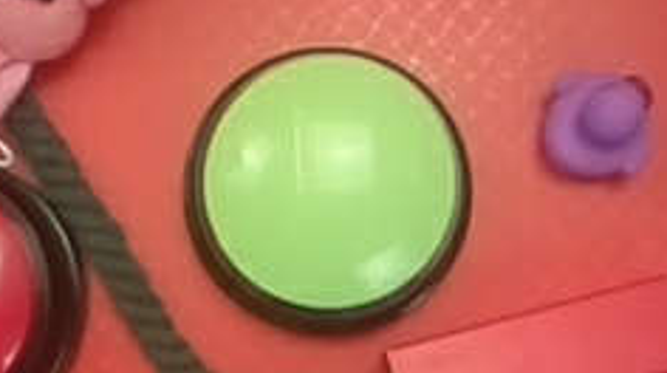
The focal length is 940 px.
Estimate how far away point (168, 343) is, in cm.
29.0
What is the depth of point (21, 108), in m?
0.29
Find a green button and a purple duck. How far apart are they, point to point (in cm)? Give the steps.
Green button: pixel (329, 190), depth ≈ 26.2 cm
Purple duck: pixel (597, 125), depth ≈ 27.1 cm
Gap in the image plane ≈ 8.1 cm
Depth gap = 27.1 - 26.2 = 0.9 cm
Distance = √(gap in the image plane² + depth gap²) = √(8.1² + 0.9²) = 8.1 cm
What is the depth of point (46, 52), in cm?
28.1
